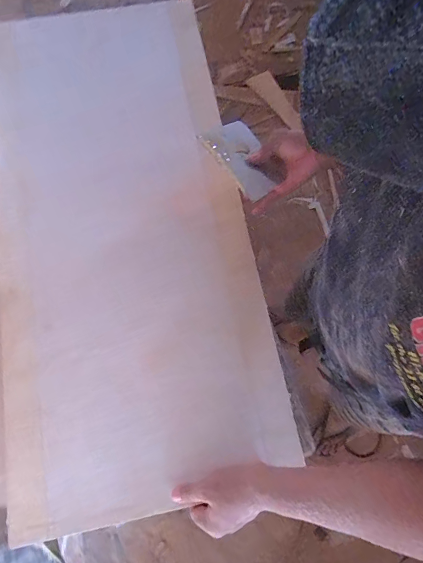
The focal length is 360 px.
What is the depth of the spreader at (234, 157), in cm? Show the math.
Opposite edges: (213, 128), (266, 195)
Physical size ~ 13.4 cm
Apparent size = sqrt((266 - 213)**2 + (195 - 128)**2) = 85 px
Depth = focal length * physical size / apparent size = 360 * 13.4 / 85 = 56.8 cm
